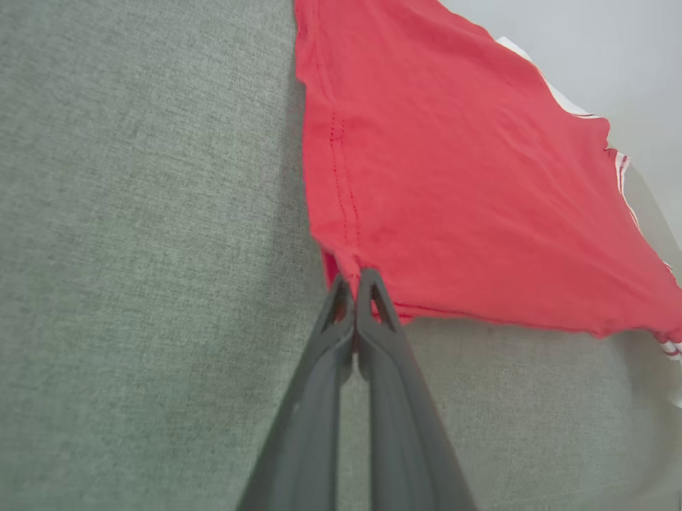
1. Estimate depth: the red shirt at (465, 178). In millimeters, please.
214 millimeters
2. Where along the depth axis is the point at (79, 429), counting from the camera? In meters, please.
0.102 meters
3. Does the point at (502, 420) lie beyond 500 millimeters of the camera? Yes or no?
no
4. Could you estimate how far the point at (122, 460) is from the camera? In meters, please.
0.105 meters
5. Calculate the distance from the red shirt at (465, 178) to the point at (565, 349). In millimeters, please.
139 millimeters
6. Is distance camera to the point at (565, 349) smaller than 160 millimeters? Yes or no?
no
